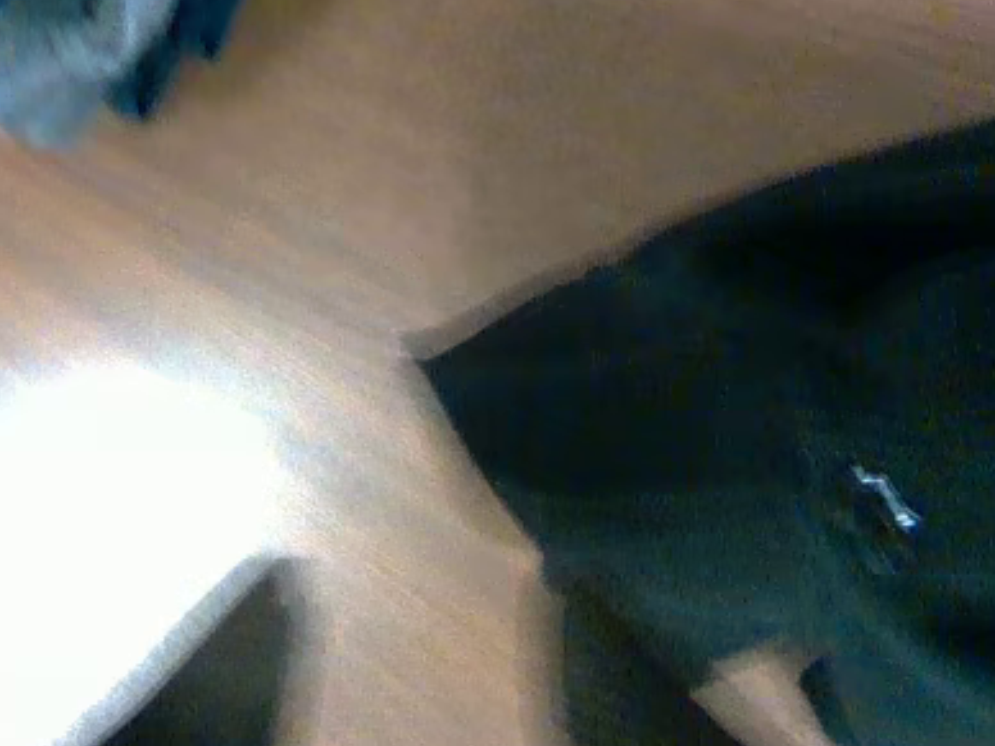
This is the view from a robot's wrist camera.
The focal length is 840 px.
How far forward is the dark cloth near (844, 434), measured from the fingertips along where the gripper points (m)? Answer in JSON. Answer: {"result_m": 0.126}
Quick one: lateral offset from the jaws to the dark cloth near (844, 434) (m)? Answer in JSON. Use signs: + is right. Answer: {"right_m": 0.120}
